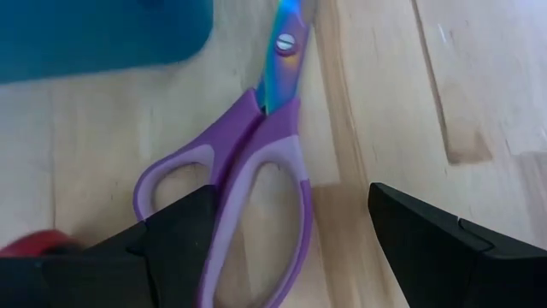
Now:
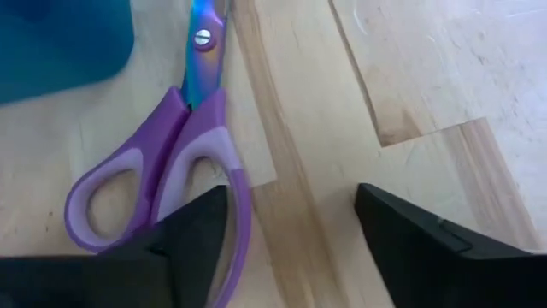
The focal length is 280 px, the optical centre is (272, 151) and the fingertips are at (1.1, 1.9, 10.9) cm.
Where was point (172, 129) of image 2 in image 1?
[245, 131]
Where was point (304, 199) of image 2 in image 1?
[363, 204]
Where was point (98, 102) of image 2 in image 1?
[170, 83]
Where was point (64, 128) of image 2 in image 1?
[135, 105]
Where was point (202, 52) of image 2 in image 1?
[282, 57]
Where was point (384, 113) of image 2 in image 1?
[456, 130]
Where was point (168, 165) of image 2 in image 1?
[239, 165]
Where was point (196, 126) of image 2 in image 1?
[269, 131]
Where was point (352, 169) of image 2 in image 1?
[415, 182]
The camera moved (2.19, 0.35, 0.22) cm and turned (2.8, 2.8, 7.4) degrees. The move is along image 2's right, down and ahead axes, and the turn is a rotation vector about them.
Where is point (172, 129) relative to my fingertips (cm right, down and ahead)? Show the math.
Match in image 1: (245, 131)
Lens distortion: small
Corrected for the turn = (245, 131) rotated by (-2.8, -2.8, -7.4) degrees = (230, 149)
Parallax in x = 230 − 172 = 58 px
Pixels from centre = 230 − 272 = -42 px
Depth = (focal length × move right − pixels from centre × move ahead) ÷ parallax = (280 × 2.19 − (-42) × 0.22) ÷ 58 = (613.2 − (-9.24)) ÷ 58 = 622.44 ÷ 58 = 10.7 cm
Right of the camera = (x − centre x) × depth ÷ focal length = (172 − 272) × 10.7 ÷ 280 = -3.8 cm
Down from the camera = (y − centre y) × depth ÷ focal length = (129 − 151) × 10.7 ÷ 280 = -0.8 cm
From the fingertips = (right, down, depth) − fingertips = (-3.8, -0.8, 10.7) − (1.1, 1.9, 10.9) = (-4.9, -2.7, -0.2) cm
Between the fingers? no
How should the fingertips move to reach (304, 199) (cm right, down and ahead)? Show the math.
Match in image 1: (363, 204)
Lens distortion: small
Corrected for the turn = (363, 204) rotated by (-2.8, -2.8, -7.4) degrees = (356, 206)
Parallax in x = 356 − 304 = 52 px
Pixels from centre = 356 − 272 = 84 px
Depth = (focal length × move right − pixels from centre × move ahead) ÷ parallax = (280 × 2.19 − 84 × 0.22) ÷ 52 = (613.2 − 18.48) ÷ 52 = 594.72 ÷ 52 = 11.4 cm
Right of the camera = (x − centre x) × depth ÷ focal length = (304 − 272) × 11.4 ÷ 280 = 1.3 cm
Down from the camera = (y − centre y) × depth ÷ focal length = (199 − 151) × 11.4 ÷ 280 = 2.0 cm
From the fingertips = (right, down, depth) − fingertips = (1.3, 2.0, 11.4) − (1.1, 1.9, 10.9) = (0.2, 0.1, 0.5) cm
Between the fingers? yes
